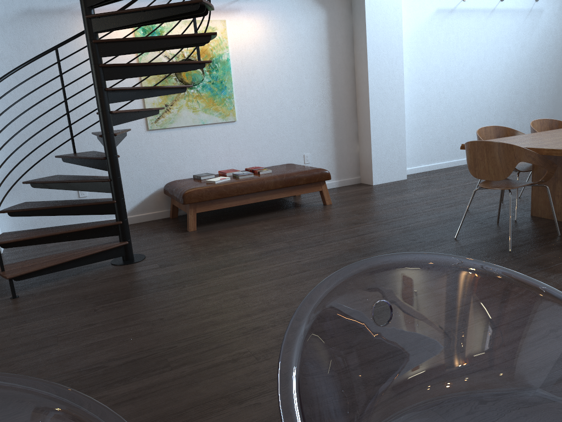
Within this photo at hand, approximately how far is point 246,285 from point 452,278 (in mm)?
2799

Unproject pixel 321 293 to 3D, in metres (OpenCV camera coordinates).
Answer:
(0.06, 0.11, 0.67)

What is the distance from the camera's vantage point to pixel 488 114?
7.98 meters

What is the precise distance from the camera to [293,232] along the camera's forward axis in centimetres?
477

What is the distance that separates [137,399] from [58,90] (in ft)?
11.6

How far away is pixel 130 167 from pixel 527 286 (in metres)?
5.37

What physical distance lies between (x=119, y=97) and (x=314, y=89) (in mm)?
3071

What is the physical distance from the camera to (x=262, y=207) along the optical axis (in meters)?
6.02

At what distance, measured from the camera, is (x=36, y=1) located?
4974 millimetres

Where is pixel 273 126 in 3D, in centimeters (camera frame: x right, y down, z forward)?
(-10, -110, 634)

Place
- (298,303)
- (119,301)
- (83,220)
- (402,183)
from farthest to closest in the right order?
(402,183) → (83,220) → (119,301) → (298,303)

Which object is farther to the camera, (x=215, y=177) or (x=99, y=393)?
(x=215, y=177)

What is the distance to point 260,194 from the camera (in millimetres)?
5472

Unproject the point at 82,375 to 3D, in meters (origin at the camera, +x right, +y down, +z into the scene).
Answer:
(-1.00, 0.83, 2.46)

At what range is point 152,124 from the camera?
566 cm

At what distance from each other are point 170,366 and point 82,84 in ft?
12.7

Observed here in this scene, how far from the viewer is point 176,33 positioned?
5.61m

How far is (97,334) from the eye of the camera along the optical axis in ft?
9.52

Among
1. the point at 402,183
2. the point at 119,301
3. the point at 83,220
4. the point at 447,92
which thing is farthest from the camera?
the point at 447,92

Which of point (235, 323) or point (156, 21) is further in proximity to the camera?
point (156, 21)

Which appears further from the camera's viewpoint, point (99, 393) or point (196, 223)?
point (196, 223)

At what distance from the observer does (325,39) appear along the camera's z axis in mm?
6470

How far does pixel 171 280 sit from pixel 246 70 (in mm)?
3295
